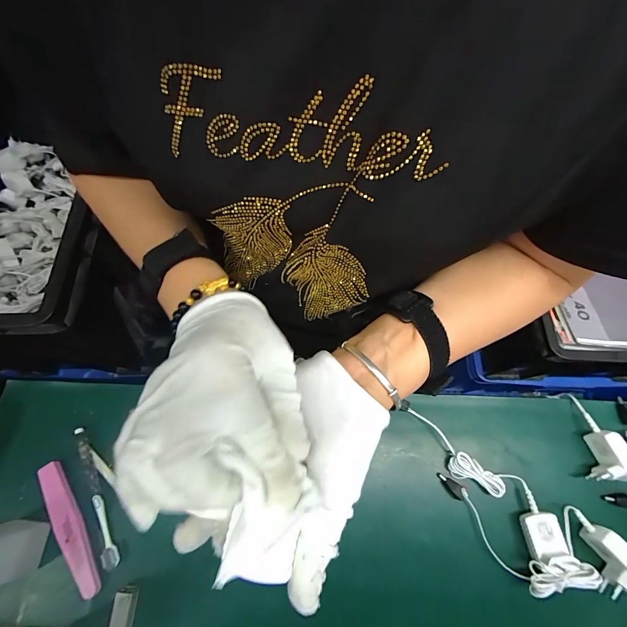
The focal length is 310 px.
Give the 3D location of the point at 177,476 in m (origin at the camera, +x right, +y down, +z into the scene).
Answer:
(-0.064, 0.077, 0.147)

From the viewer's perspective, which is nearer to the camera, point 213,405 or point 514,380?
point 213,405

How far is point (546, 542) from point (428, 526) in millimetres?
136

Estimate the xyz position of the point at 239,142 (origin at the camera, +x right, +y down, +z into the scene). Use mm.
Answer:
(-38, -88, 160)

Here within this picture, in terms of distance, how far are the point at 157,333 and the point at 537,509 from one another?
19.75 inches

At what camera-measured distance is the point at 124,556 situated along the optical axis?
411 mm

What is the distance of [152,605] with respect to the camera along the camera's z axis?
1.325 ft

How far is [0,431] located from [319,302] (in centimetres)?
55.0

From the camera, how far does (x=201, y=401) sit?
0.529 feet

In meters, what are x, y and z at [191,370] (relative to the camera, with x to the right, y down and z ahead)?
(-0.065, 0.030, 0.167)

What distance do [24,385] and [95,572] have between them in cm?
29.2

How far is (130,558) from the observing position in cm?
41.2

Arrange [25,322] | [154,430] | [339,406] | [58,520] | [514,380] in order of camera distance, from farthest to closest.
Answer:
[514,380] > [58,520] > [25,322] > [339,406] > [154,430]

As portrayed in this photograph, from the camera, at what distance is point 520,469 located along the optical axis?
1.414 feet

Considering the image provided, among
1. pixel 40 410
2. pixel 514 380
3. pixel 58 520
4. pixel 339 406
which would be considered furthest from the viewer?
pixel 514 380

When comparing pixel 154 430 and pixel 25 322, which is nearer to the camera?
pixel 154 430

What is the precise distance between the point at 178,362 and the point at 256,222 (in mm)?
98

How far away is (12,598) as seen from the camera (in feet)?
1.336

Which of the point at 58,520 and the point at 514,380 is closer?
the point at 58,520

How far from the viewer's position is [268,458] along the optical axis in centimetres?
16.7

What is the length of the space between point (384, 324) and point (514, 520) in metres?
0.392

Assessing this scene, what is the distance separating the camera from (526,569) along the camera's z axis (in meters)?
0.383

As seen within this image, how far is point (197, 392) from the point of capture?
16.2 cm
